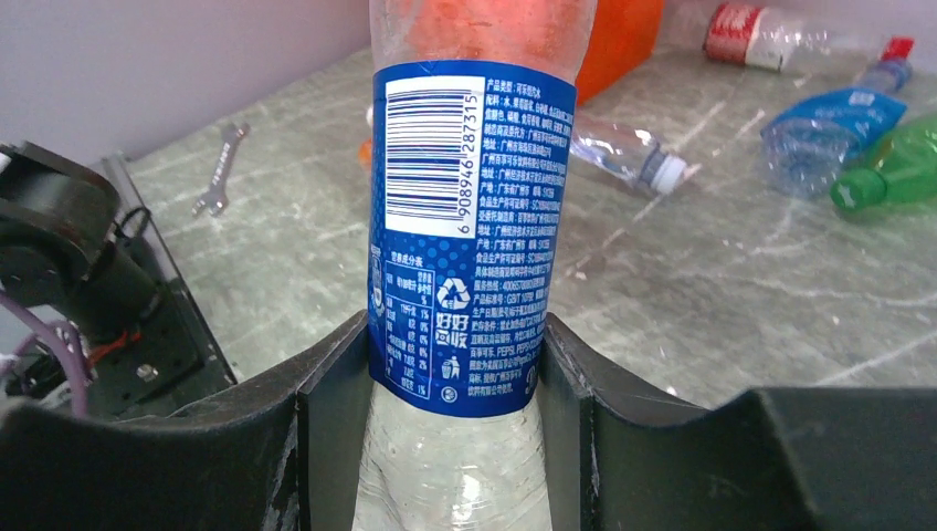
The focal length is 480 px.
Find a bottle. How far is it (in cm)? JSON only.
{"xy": [476, 58], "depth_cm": 9.9}
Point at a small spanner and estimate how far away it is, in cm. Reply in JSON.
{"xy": [212, 199], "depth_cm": 51.5}
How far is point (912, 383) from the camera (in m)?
0.30
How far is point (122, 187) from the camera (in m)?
0.55
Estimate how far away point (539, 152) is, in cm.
10.6
